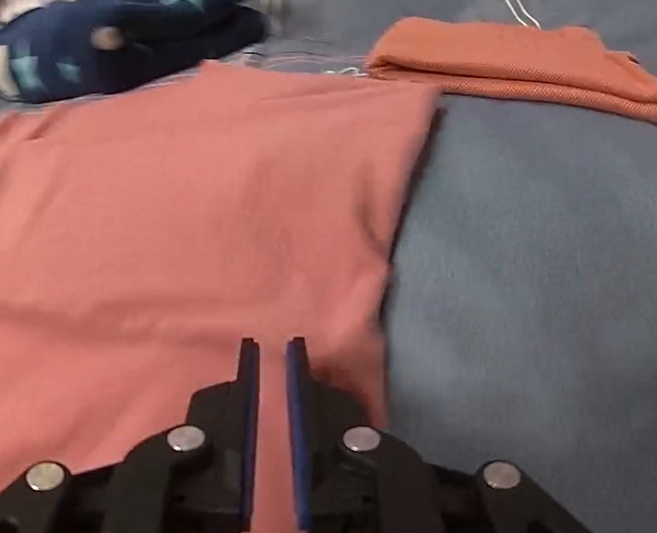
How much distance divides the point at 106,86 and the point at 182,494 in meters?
0.330

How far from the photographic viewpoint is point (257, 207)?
189mm

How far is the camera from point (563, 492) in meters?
0.112

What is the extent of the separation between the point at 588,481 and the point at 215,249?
16.0 centimetres

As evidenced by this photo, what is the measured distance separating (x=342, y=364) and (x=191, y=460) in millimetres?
73

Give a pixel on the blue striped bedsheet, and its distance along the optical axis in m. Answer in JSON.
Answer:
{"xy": [601, 284], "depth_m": 0.150}

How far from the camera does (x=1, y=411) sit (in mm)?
140

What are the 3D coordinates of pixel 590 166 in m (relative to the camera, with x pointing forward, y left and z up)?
(0.188, -0.126, 0.044)

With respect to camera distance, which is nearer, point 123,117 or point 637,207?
point 637,207

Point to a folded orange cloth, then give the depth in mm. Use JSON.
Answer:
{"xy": [528, 70], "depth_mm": 225}

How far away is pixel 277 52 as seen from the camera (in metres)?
0.322

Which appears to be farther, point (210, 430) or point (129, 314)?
point (129, 314)

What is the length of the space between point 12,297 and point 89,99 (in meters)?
0.192

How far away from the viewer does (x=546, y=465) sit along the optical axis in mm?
118

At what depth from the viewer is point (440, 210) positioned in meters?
0.181

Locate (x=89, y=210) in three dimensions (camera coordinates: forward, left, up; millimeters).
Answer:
(206, 119, 27)

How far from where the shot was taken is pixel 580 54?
0.832 feet

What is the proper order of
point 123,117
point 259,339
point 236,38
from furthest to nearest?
point 236,38 > point 123,117 > point 259,339

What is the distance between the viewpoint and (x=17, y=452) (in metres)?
0.129
